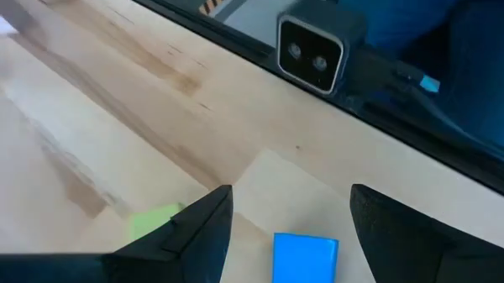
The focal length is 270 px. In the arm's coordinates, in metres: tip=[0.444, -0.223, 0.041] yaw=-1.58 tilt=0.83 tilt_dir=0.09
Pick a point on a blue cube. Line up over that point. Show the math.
Blue cube: pixel (306, 265)
Spot straight below the gripper: (298, 226)
Offset right in the image ≈ 0.003 m
Offset up in the image ≈ -0.023 m
Image right, in the arm's axes = (cos(yaw), sin(yaw)) = (cos(-1.58), sin(-1.58)) = (-0.009, -1.000)
Image up, in the arm's axes = (-sin(yaw), cos(yaw)) = (1.000, -0.009)
Move = offset right · image right + offset up · image up = 0.003 · (-0.009, -1.000) + (-0.023) · (1.000, -0.009) = (-0.023, -0.003) m
Goal = tip + move = (0.444, -0.223) + (-0.023, -0.003) = (0.421, -0.226) m
Length of the move = √((-0.023)² + (-0.003)²) = 0.023 m
Lined up before the move (within 0.02 m)? 0.023 ≥ 0.02, so no
